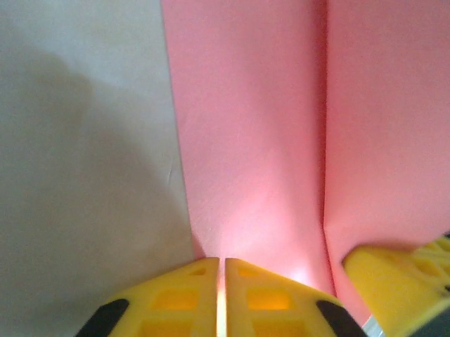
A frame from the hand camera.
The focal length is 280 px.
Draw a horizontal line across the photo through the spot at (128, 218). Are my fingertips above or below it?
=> below
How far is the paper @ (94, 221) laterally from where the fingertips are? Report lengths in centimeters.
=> left 3.0 centimeters
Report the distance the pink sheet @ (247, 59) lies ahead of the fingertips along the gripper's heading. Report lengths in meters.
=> 0.015 meters
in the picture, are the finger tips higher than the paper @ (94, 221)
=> no
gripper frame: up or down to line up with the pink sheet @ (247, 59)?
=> up
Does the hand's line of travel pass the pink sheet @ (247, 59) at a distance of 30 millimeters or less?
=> no
